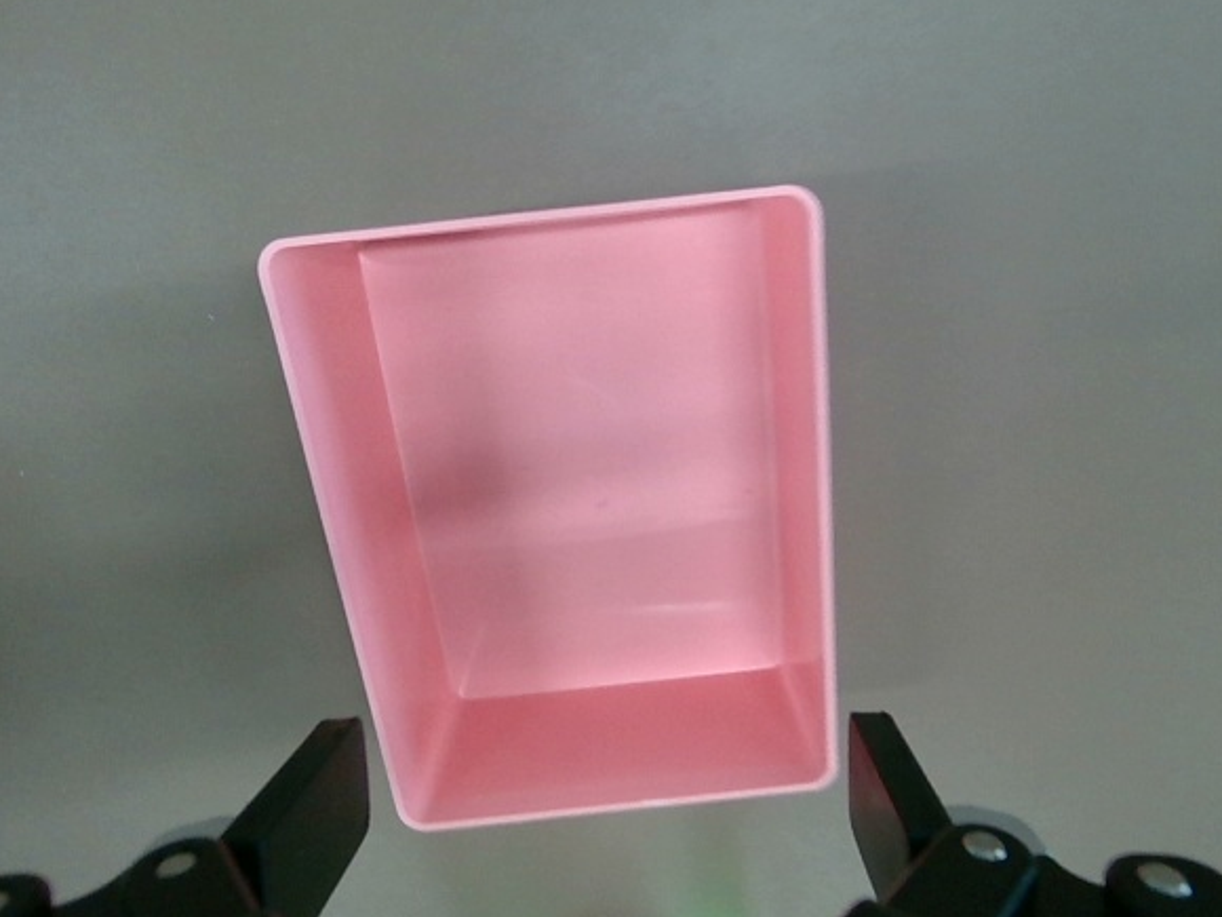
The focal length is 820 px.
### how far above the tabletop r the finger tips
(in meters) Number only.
0.31

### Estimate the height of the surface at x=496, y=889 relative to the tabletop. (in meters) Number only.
0.00

